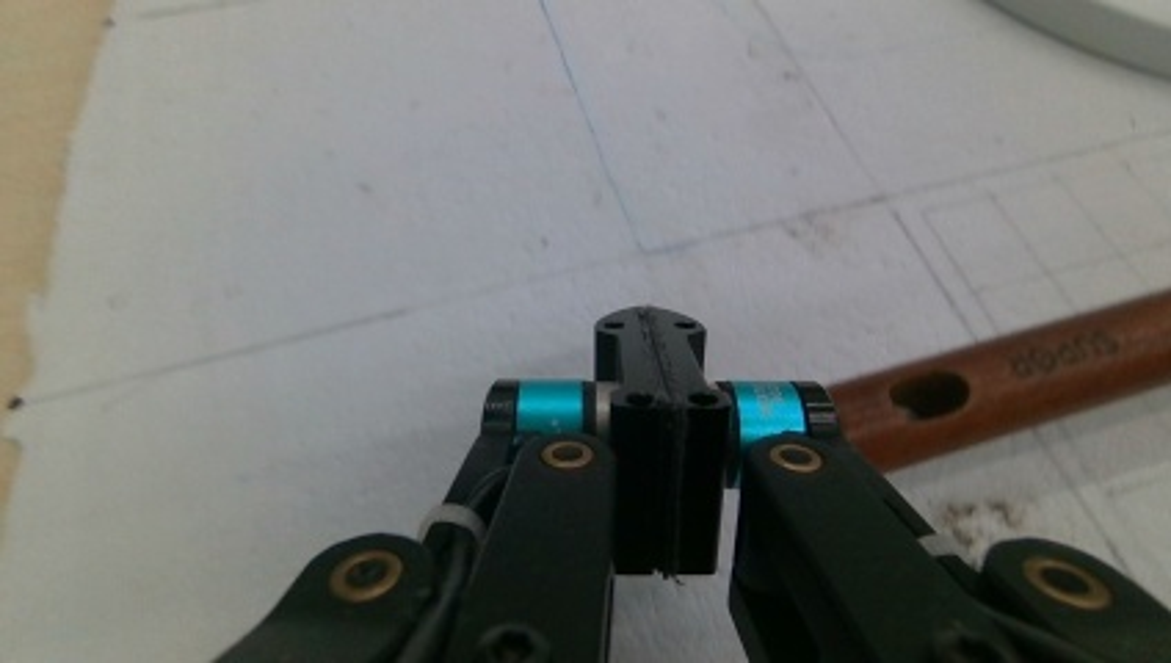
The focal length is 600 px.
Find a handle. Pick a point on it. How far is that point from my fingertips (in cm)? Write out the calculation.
Where the fingertips would meet: at (636, 371), depth: about 11.4 cm
Handle: at (1014, 374), depth: about 11.5 cm
Forward = object depth - fingertip depth = 11.5 - 11.4 = 0.1 cm
Right of the fingertips: about 7.3 cm
Down from the fingertips: about 0.1 cm
Straight-line distance = sqrt(forward^2 + right^2 + down^2) = sqrt(0.1^2 + 7.3^2 + 0.1^2) = 7.3 cm
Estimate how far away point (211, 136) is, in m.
0.163
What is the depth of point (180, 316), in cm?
13.7
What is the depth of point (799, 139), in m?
0.161
